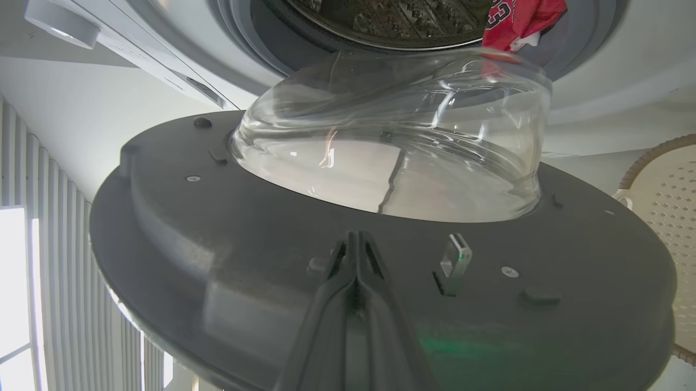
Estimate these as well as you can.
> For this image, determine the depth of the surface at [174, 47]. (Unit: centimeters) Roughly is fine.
Around 24 cm.
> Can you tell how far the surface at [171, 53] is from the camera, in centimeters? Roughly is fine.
Around 26 cm.
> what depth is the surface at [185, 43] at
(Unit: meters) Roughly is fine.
Around 0.25 m.
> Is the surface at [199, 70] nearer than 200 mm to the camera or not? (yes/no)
No.
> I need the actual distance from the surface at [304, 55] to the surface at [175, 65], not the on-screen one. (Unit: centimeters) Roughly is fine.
Around 14 cm.
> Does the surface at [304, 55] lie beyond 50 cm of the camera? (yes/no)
No.
